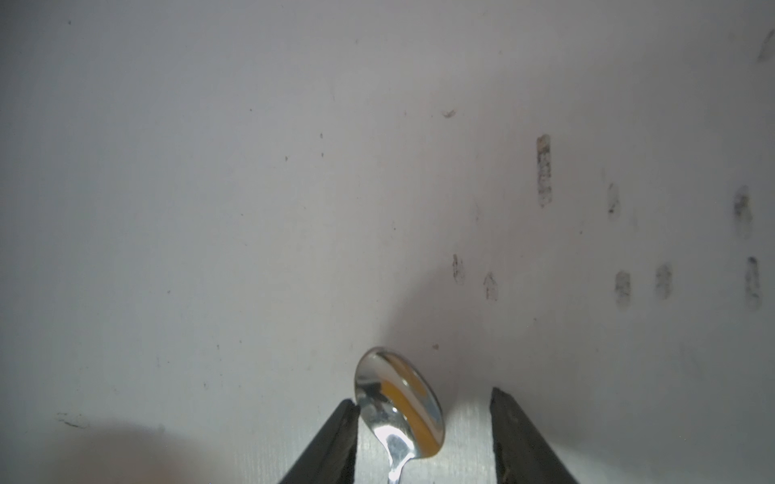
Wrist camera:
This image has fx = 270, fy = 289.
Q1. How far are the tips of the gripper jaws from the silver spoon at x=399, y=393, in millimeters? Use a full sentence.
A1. From the end effector fingertips to the silver spoon at x=399, y=393 it is 7 millimeters.

